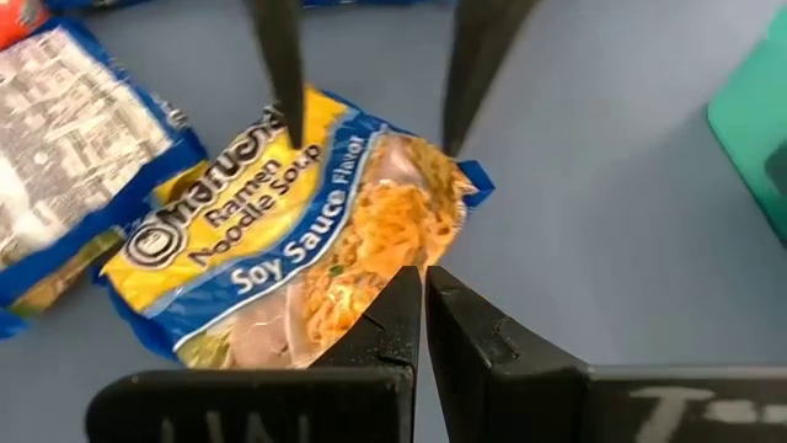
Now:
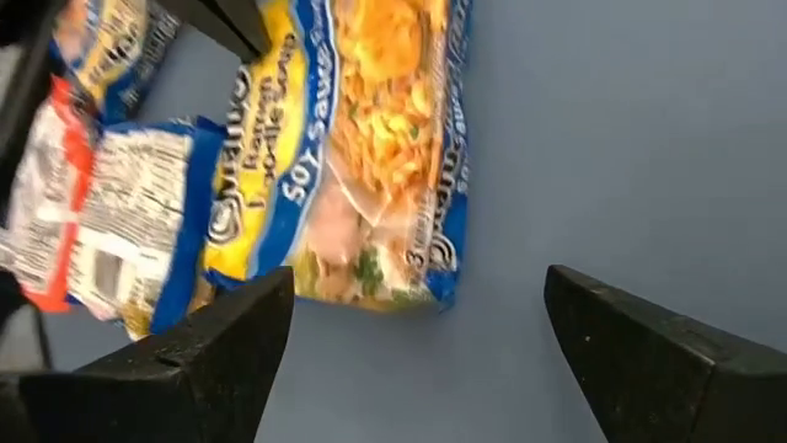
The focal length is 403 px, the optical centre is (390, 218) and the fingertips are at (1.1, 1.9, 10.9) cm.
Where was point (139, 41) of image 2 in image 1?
out of view
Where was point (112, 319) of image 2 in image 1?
out of view
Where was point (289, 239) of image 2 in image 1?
[210, 315]
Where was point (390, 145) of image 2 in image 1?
[344, 318]
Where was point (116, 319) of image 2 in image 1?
out of view
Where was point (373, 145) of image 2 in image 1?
[333, 308]
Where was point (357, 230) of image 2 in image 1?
[276, 356]
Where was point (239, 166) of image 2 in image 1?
[201, 212]
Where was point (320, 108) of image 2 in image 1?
[308, 239]
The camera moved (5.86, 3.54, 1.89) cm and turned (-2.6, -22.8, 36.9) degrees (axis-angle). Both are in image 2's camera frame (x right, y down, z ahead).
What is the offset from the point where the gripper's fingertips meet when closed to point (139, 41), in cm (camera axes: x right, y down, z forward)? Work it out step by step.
Match in image 1: out of view, so can't triangulate
Depth ≈ 24.2 cm
Right of the camera ≈ -15.3 cm
Down from the camera ≈ -10.8 cm
Offset = (right, down, depth) − fingertips = (-15.3, -10.8, 24.2) − (1.1, 1.9, 10.9) = (-16.4, -12.7, 13.3) cm
Between the fingers? no
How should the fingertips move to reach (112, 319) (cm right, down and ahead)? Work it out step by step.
Match in image 1: out of view, so can't triangulate
Depth ≈ 19.2 cm
Right of the camera ≈ -13.4 cm
Down from the camera ≈ 4.9 cm
Offset = (right, down, depth) − fingertips = (-13.4, 4.9, 19.2) − (1.1, 1.9, 10.9) = (-14.5, 3.0, 8.3) cm
Between the fingers? no
